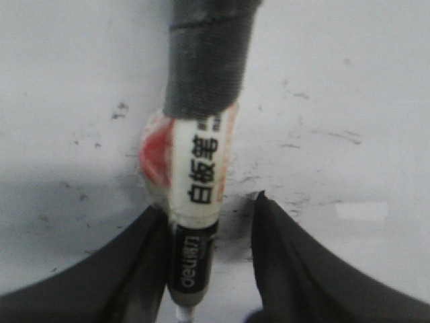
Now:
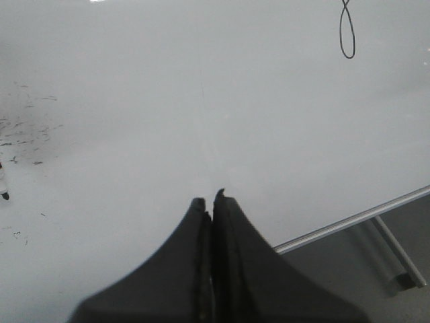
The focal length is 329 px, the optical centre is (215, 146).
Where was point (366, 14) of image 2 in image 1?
out of view
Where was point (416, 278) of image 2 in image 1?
out of view
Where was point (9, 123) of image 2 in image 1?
[232, 172]
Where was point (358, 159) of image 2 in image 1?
out of view
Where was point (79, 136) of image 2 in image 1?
[362, 230]
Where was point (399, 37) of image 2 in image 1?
out of view
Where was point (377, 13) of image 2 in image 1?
out of view
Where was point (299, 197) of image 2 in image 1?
out of view
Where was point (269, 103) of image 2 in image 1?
out of view
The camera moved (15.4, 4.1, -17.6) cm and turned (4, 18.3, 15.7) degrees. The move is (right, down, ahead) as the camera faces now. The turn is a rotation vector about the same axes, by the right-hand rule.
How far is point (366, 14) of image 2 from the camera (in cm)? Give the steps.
Match in image 1: out of view, so can't triangulate
Depth by eye ≈ 38.5 cm
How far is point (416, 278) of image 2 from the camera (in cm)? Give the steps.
Match in image 1: out of view, so can't triangulate
Depth by eye ≈ 110.7 cm
